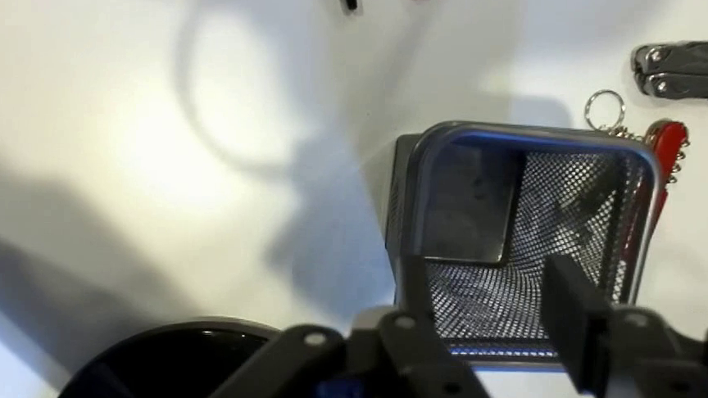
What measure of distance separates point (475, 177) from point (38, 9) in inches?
9.63

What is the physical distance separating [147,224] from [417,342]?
0.252 metres

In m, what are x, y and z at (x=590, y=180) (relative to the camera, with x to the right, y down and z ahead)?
(0.139, -0.011, 0.350)

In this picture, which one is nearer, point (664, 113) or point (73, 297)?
point (73, 297)

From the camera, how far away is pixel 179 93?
1.066 feet

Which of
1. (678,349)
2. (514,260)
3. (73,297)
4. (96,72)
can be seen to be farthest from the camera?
(514,260)

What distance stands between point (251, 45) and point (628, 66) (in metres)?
0.220

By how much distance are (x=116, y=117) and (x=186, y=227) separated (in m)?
0.068

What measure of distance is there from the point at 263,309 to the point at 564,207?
0.191m

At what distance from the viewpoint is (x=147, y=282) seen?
343mm

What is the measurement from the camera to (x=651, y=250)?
15.15 inches

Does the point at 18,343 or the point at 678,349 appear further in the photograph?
the point at 18,343

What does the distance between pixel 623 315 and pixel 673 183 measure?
0.961ft

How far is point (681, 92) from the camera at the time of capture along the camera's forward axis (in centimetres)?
35.1

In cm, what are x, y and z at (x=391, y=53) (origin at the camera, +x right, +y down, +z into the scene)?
(2.1, -8.0, 33.7)

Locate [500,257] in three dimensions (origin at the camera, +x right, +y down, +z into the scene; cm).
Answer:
(9.1, 3.6, 36.7)

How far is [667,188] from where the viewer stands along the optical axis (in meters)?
0.378

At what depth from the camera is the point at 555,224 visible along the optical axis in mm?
363

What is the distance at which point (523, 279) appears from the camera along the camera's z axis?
35.6 cm

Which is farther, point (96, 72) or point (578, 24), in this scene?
point (578, 24)

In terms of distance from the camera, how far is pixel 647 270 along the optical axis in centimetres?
38.8

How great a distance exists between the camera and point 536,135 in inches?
9.82

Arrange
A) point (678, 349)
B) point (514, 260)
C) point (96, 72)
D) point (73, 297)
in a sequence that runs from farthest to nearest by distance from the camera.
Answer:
1. point (514, 260)
2. point (73, 297)
3. point (96, 72)
4. point (678, 349)
